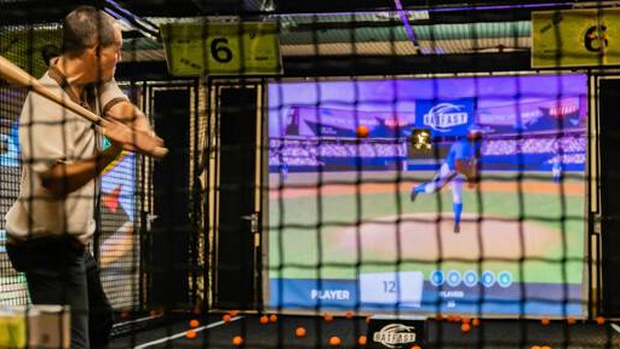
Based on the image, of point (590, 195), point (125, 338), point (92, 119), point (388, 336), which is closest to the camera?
point (92, 119)

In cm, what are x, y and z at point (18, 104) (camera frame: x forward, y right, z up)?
(472, -167, 40)

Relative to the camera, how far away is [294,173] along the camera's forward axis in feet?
24.1

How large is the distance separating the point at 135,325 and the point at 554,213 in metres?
3.52

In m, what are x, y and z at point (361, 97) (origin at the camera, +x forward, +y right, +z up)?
(7.25, 0.45, 0.67)

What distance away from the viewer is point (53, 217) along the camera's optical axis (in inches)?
90.6

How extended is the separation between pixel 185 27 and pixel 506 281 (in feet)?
11.3

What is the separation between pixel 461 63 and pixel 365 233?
174cm

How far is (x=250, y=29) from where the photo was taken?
557 centimetres

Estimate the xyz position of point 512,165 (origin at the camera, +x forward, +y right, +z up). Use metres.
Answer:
(7.00, 1.70, 0.08)

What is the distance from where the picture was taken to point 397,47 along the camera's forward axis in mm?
7623

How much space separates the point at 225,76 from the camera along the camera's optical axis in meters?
6.99

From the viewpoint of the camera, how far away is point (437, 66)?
7.42 meters

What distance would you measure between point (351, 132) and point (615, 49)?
2.54 metres

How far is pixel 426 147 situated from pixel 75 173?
513 centimetres

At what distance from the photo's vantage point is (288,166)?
290 inches

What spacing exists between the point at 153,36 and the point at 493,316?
141 inches

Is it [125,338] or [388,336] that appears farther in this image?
[125,338]

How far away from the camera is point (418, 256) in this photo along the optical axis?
23.7 feet

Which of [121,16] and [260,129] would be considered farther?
[260,129]

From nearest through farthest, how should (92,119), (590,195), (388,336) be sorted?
(92,119)
(388,336)
(590,195)

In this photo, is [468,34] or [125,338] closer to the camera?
[125,338]

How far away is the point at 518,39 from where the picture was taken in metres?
7.33
